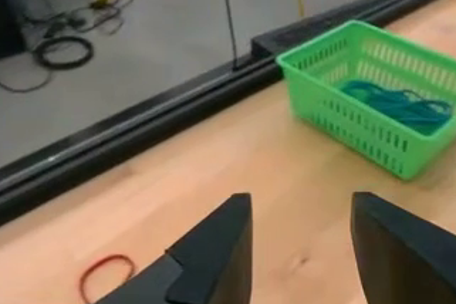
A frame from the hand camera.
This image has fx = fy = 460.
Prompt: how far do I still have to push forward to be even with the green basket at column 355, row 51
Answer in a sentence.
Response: The axial distance from the jaws to the green basket at column 355, row 51 is 36.1 centimeters.

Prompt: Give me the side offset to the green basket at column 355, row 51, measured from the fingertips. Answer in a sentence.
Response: Measured left/right from the fingertips, the green basket at column 355, row 51 sits 8.6 centimeters right.

